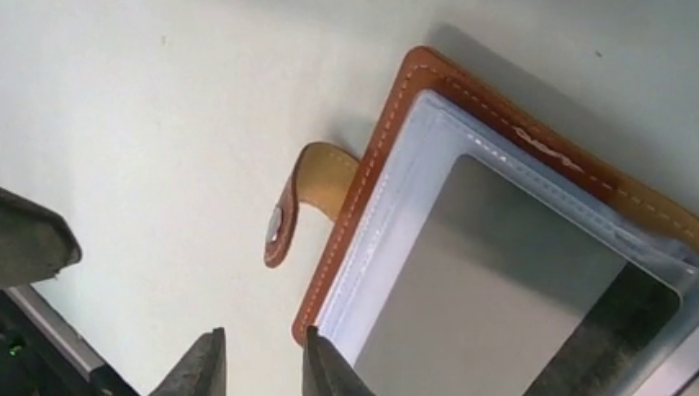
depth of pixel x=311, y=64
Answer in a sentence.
Pixel x=311, y=64 sits about 20.5 centimetres away.
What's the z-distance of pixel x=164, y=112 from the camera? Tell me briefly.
Roughly 25.9 centimetres.
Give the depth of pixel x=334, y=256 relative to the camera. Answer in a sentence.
I'd estimate 20.8 centimetres.
